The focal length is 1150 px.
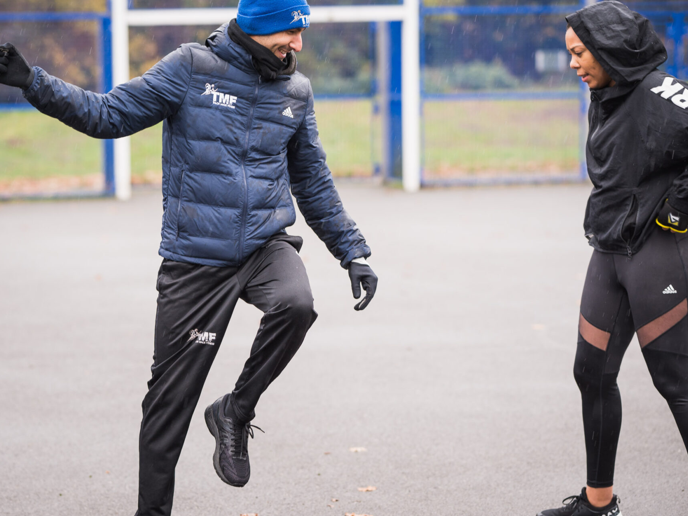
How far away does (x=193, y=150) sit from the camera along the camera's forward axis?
13.3 ft

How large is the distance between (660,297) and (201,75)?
1.84m

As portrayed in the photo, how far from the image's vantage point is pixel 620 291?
4430 mm

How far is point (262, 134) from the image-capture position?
163 inches

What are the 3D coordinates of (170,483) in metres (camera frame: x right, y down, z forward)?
(-0.62, 0.81, 4.08)

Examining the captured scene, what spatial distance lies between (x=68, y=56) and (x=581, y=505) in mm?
15825

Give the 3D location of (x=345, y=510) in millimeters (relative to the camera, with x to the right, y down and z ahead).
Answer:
(7, 1048, 4767)

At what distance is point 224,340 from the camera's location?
8.31 metres

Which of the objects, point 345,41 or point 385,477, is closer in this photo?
point 385,477

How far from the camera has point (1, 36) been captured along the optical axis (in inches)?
737

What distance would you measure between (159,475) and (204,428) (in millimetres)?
2102

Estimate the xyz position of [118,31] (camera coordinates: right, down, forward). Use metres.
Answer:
(-3.52, -3.53, 17.83)

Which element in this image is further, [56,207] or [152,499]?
[56,207]

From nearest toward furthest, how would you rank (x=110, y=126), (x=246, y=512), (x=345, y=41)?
1. (x=110, y=126)
2. (x=246, y=512)
3. (x=345, y=41)

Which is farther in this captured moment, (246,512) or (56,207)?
(56,207)

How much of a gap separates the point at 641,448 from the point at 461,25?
15.3 meters

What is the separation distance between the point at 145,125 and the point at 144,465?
121 cm

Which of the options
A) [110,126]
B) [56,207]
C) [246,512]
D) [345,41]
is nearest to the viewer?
[110,126]

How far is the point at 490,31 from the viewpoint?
66.8 ft

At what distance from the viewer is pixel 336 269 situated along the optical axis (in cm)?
1141

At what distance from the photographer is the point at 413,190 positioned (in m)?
19.2

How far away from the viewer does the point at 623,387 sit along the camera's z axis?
6.83 meters

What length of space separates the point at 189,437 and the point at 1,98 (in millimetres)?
14212
